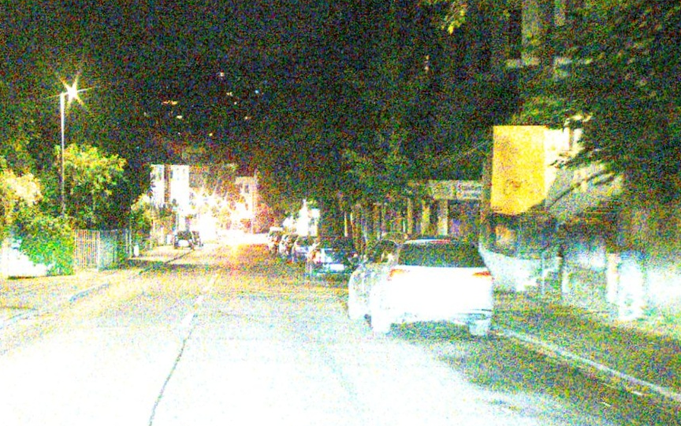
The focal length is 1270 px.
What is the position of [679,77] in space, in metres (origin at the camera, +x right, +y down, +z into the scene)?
(4.25, -1.62, 16.29)

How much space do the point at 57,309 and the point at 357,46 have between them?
26196 millimetres

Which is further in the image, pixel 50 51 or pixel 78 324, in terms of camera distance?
pixel 50 51

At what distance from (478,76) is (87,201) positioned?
63.4 feet

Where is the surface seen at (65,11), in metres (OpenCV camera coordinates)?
(-11.51, -8.01, 52.71)

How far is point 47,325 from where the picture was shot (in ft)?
68.2

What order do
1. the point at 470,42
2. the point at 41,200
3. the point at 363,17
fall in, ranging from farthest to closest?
the point at 470,42, the point at 363,17, the point at 41,200

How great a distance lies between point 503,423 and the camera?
1038 cm

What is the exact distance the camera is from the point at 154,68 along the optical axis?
49775 mm

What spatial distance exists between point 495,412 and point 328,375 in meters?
2.90

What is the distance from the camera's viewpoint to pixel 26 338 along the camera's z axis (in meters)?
18.5

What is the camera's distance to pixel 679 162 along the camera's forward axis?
60.0 feet

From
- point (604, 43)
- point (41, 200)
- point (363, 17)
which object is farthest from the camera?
point (363, 17)

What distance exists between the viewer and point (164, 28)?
51.5 meters

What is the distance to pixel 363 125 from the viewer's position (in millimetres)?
49447

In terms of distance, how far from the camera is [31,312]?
23.2 metres

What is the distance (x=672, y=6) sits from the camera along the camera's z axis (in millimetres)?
16118

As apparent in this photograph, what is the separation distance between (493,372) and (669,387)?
2.27 metres

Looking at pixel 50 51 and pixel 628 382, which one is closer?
pixel 628 382

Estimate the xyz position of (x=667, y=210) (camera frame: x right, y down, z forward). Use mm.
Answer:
(4867, -38, 19298)

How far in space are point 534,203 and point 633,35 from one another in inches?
565

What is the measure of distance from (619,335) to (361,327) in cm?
430
